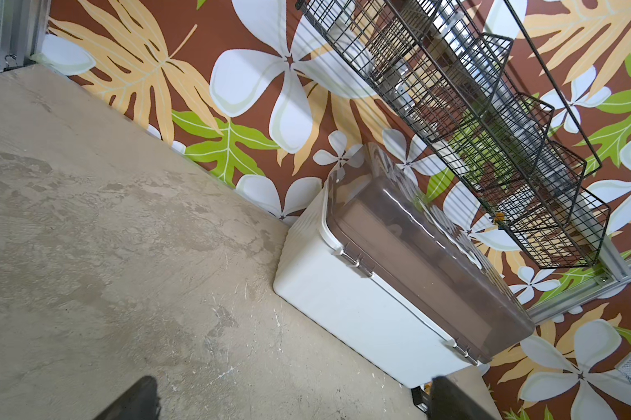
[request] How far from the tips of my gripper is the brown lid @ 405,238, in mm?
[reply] 279 mm.
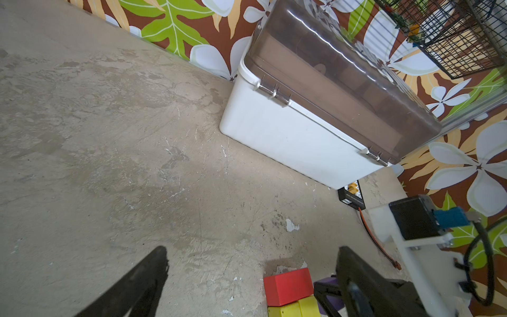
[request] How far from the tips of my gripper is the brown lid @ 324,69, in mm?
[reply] 237 mm.
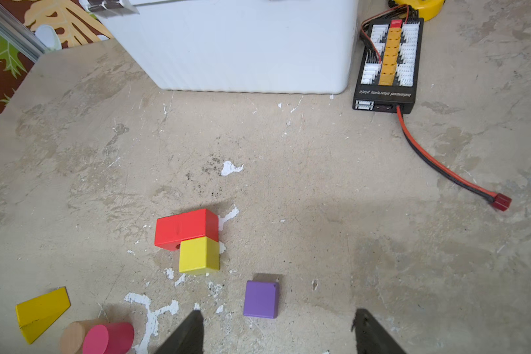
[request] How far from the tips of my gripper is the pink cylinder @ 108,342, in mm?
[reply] 212 mm.
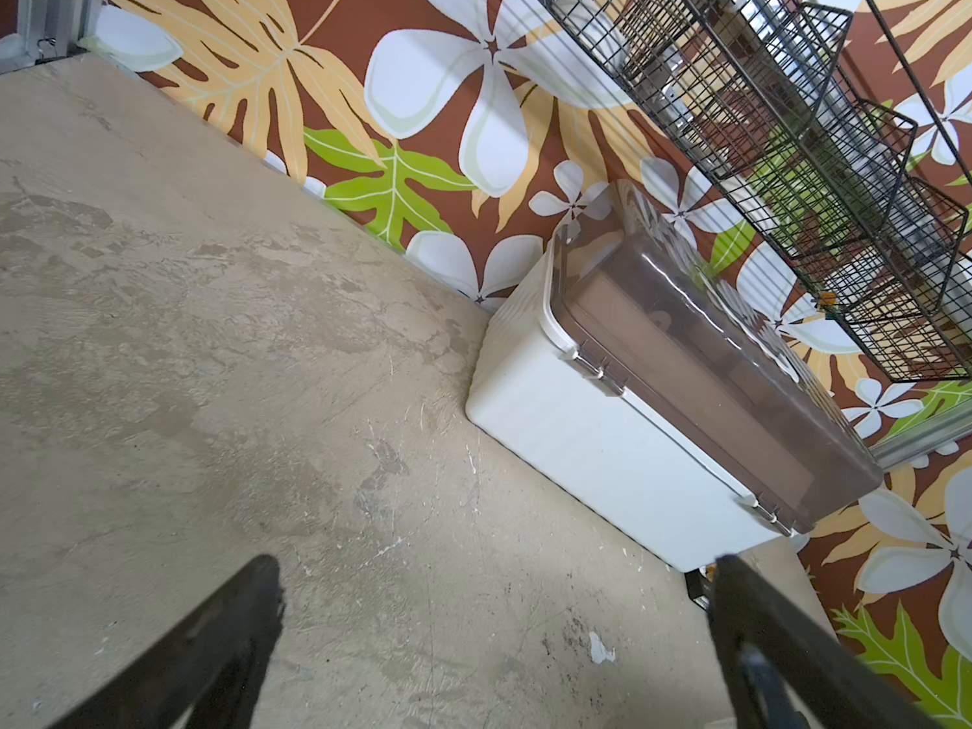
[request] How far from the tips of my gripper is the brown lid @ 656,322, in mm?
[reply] 270 mm.
